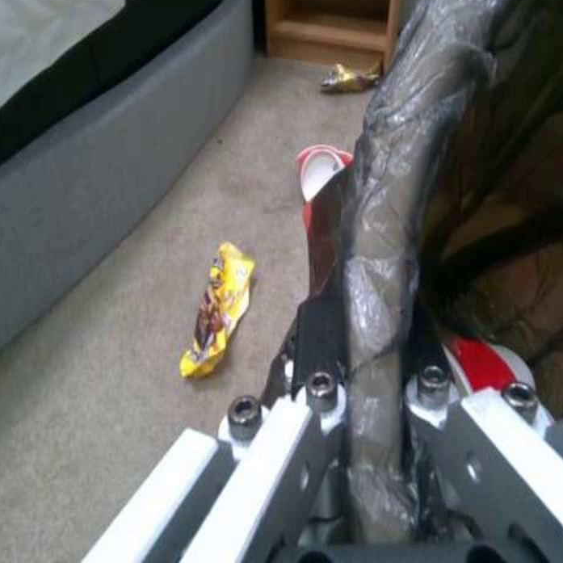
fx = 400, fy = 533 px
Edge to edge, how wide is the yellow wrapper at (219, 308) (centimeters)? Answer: About 6.4 cm, judging by the image.
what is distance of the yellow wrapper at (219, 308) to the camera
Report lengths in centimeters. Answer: It's 62.0 cm away.
